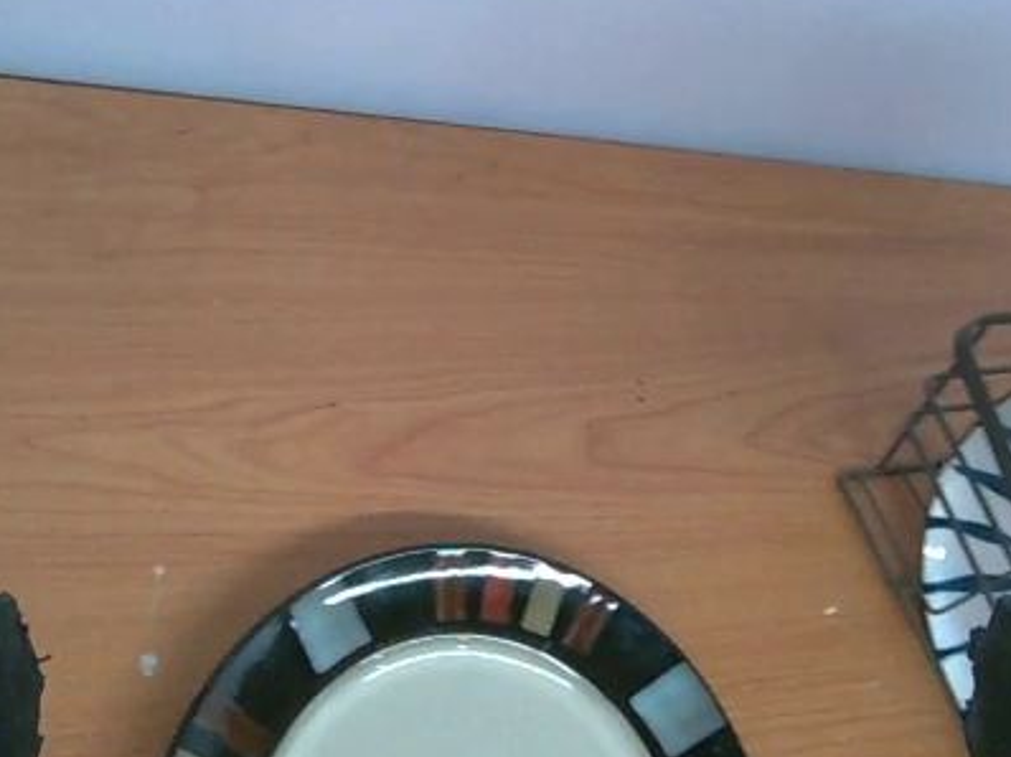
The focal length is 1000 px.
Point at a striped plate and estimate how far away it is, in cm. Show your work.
Location: (466, 722)
Endpoints: (184, 722), (725, 722)
Apparent span = 725 − 184 = 541 px
Actual span ≈ 20.1 cm
Distance from the camera = focal length × actual span / apparent span = 1000 × 20.1 / 541 = 37.2 cm
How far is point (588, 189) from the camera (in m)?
0.571
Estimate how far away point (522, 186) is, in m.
0.555
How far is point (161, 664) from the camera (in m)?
0.358
